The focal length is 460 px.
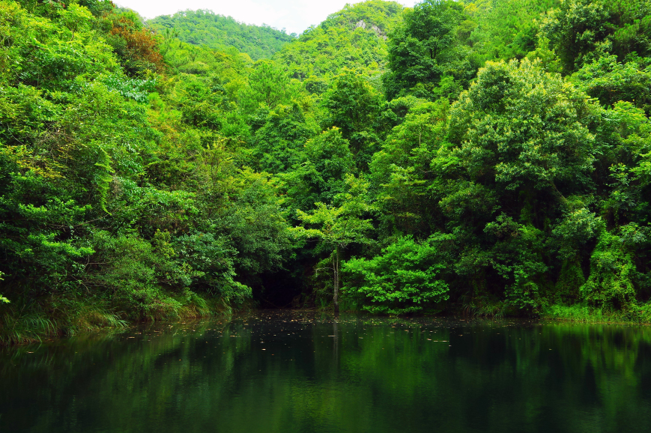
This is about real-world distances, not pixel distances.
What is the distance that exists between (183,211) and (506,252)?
1277 centimetres

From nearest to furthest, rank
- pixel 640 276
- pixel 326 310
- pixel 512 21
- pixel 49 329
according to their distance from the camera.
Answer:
pixel 49 329 < pixel 640 276 < pixel 326 310 < pixel 512 21

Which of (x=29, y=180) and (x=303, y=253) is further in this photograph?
(x=303, y=253)

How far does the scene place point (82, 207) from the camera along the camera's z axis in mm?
10074

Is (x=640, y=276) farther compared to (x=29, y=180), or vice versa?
(x=640, y=276)

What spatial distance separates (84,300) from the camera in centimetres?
1228

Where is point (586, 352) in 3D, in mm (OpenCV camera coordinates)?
(5188, 2697, 8922)

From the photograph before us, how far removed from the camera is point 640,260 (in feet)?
54.0

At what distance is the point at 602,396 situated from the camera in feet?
17.7

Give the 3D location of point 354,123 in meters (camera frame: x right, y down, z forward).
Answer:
(1.81, -5.73, 28.24)

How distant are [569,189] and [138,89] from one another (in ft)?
54.0

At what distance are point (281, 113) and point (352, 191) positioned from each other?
9113mm

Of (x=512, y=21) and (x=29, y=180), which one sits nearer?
(x=29, y=180)

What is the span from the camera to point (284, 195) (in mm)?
25511

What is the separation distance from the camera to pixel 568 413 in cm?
473

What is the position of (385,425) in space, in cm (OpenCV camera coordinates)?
(59, 205, 443)

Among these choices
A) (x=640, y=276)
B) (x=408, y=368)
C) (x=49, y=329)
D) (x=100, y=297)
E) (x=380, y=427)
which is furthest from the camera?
(x=640, y=276)

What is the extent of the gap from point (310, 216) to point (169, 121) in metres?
7.71

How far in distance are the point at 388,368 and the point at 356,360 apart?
1027mm

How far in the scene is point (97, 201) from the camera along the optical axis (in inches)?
427

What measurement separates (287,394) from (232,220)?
1511 cm

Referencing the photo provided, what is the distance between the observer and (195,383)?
6.31 metres

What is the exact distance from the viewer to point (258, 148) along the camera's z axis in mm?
28578
